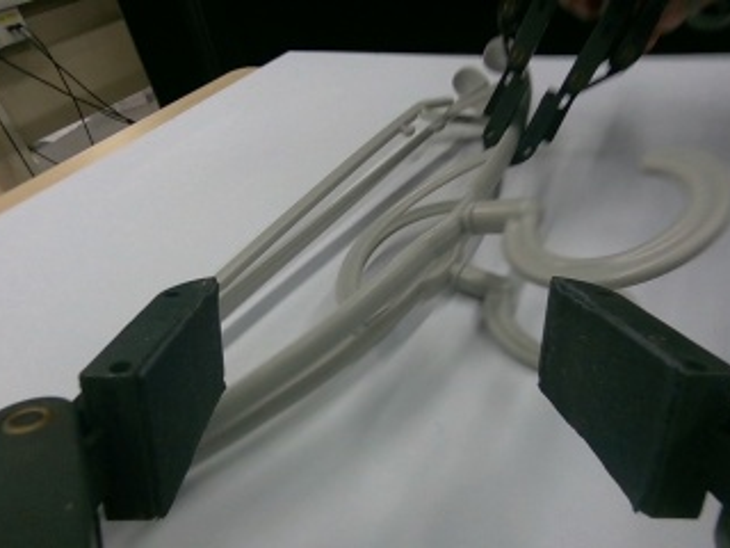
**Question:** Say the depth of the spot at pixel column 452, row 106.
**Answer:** 35.9 centimetres or so.

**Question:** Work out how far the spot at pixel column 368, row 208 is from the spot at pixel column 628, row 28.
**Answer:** Approximately 16.2 centimetres.

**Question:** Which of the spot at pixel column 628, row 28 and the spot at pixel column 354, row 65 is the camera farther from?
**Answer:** The spot at pixel column 354, row 65 lies farther out.

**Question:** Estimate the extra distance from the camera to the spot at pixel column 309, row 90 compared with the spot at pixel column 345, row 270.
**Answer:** It's 24.1 centimetres farther away.

